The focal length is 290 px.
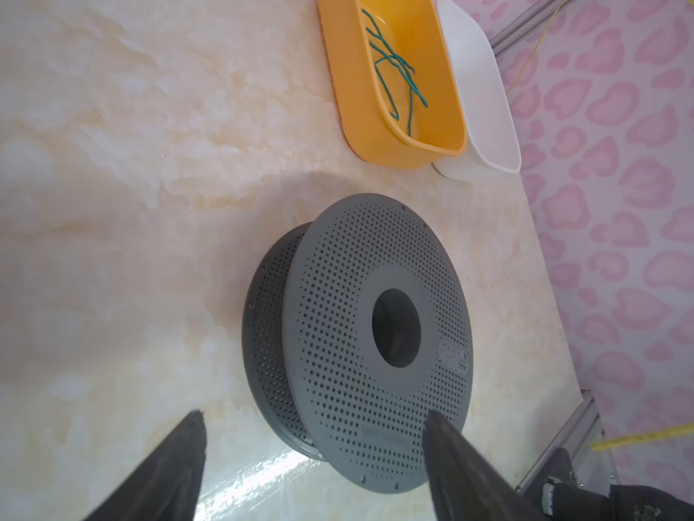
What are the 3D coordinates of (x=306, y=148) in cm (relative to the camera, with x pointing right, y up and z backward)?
(-4.3, 10.6, -29.5)

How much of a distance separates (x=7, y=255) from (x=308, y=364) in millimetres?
174

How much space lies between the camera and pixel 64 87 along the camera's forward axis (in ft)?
0.556

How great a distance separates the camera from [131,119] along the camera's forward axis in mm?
192

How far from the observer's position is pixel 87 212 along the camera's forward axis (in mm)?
165

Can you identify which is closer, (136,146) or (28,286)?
(28,286)

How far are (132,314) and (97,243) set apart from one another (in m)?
0.047

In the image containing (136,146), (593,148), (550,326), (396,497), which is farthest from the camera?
(593,148)

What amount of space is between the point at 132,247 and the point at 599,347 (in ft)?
2.717

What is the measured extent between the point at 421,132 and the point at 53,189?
402 mm

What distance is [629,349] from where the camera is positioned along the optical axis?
2.084ft

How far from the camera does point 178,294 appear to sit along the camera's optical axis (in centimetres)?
19.0

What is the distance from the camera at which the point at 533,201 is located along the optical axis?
2.373 feet

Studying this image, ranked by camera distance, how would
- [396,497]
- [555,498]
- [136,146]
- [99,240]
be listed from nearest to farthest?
[99,240] → [136,146] → [396,497] → [555,498]

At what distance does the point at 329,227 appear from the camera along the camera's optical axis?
0.203 meters

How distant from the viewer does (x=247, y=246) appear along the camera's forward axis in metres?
0.231

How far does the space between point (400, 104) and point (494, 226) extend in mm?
261

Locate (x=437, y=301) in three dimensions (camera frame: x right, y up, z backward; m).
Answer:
(0.076, -0.033, -0.268)

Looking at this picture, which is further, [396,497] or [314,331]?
[396,497]

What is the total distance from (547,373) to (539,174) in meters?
0.401

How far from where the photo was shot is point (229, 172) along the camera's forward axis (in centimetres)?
23.4

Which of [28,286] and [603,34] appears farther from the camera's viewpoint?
[603,34]

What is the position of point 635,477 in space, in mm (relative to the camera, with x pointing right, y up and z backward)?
(549, -391, -643)
